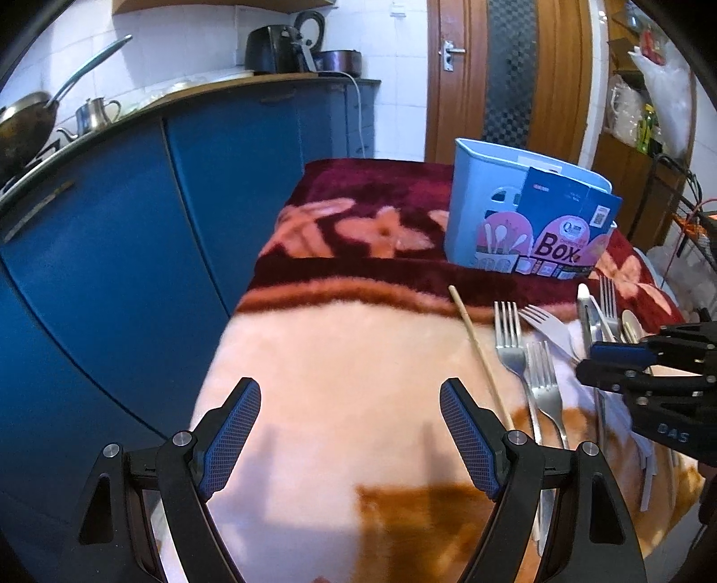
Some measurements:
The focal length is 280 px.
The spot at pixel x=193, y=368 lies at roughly 627 mm from the camera.
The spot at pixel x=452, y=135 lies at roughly 1179 mm from the camera.
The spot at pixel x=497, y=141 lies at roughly 1114 mm from the camera.
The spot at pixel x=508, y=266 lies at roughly 230 mm from the camera.
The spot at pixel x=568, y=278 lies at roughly 229 mm from the camera.
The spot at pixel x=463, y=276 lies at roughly 228 mm from the camera.
